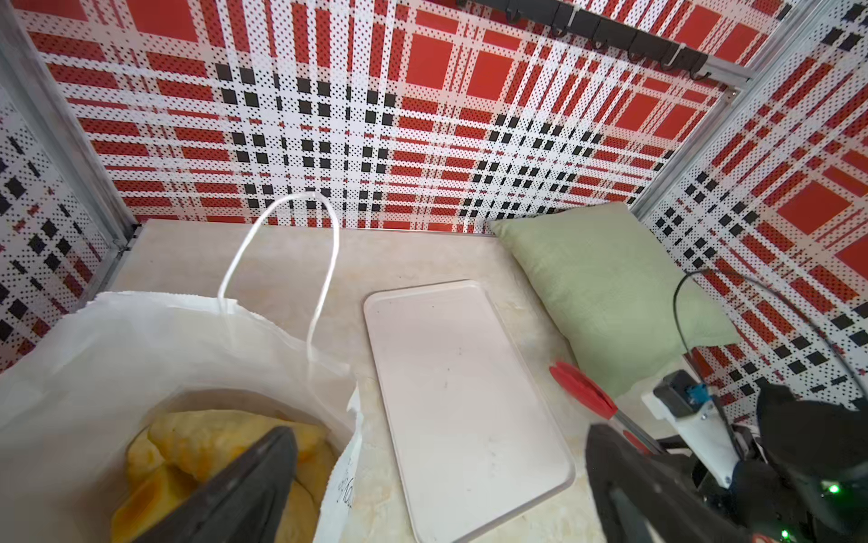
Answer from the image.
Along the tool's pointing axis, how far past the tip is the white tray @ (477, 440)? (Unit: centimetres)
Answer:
24.5
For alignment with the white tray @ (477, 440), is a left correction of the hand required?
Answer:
no
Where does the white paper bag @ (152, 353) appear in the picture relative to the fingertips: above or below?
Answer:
above
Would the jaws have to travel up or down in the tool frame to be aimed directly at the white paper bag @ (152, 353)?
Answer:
down
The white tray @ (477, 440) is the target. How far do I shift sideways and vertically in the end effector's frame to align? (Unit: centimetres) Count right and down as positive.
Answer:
[6.1, 34.6]
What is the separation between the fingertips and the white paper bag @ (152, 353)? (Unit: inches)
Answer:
11.9
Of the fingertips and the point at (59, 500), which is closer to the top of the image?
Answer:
the fingertips
